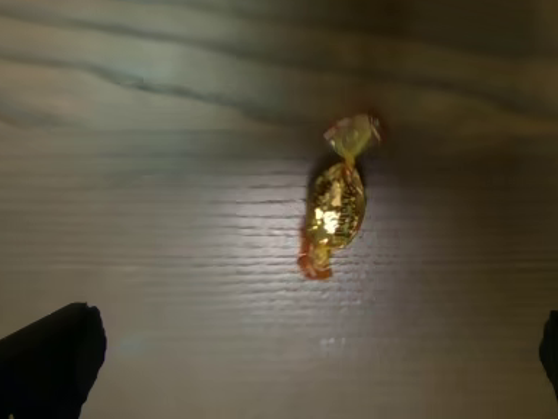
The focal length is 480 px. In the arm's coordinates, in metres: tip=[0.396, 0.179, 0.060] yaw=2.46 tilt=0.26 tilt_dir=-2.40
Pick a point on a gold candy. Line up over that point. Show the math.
Gold candy: at (336, 196)
Going straight down, the gripper lands at: (322, 212)
Error right in the image ≈ 0.003 m
Error up in the image ≈ 0.005 m
Image right, in the arm's axes = (cos(yaw), sin(yaw)) = (cos(2.46), sin(2.46)) = (-0.777, 0.630)
Image up, in the arm's axes = (-sin(yaw), cos(yaw)) = (-0.630, -0.777)
Move = error right × image right + error up × image up = 0.003 × (-0.777, 0.630) + 0.005 × (-0.630, -0.777) = (-0.005, -0.002) m
Goal = tip + move = (0.396, 0.179) + (-0.005, -0.002) = (0.391, 0.177) m
Distance to move = √((-0.005)² + (-0.002)²) = 0.005 m
Already lined up (within 0.02 m)? 0.005 < 0.02, so yes
